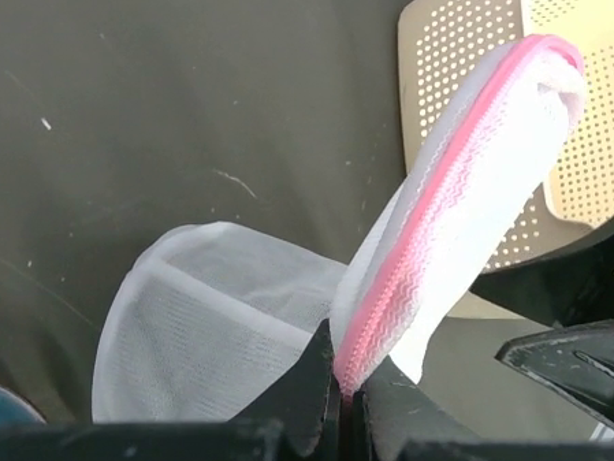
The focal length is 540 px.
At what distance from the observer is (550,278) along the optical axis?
322 mm

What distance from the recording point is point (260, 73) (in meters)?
0.46

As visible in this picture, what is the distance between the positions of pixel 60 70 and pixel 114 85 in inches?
1.33

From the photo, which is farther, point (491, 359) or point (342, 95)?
point (491, 359)

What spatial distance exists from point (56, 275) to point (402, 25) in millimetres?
409

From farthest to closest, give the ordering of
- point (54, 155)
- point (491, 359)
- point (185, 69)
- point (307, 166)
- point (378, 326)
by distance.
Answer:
point (491, 359)
point (307, 166)
point (185, 69)
point (54, 155)
point (378, 326)

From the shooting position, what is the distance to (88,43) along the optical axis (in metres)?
0.38

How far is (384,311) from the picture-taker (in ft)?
0.35

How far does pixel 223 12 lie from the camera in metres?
0.45

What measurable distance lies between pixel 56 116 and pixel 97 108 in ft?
0.09

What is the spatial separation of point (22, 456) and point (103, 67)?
15.41 inches

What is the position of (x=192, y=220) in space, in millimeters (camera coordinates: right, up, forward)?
(-84, 7, 402)

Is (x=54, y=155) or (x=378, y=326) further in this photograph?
(x=54, y=155)

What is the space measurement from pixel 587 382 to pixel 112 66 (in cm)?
36.0

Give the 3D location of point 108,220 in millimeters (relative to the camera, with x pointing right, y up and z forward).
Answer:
(-132, 6, 368)

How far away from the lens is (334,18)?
0.52 metres

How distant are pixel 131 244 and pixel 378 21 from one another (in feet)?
1.14

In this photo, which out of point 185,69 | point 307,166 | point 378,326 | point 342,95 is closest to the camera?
point 378,326

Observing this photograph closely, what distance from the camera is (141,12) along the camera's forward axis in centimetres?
40.7

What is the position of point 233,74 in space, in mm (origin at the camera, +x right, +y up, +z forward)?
(-59, 125, 445)

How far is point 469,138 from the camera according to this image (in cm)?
11.2

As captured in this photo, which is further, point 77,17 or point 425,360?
point 425,360

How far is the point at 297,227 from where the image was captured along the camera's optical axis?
0.46m
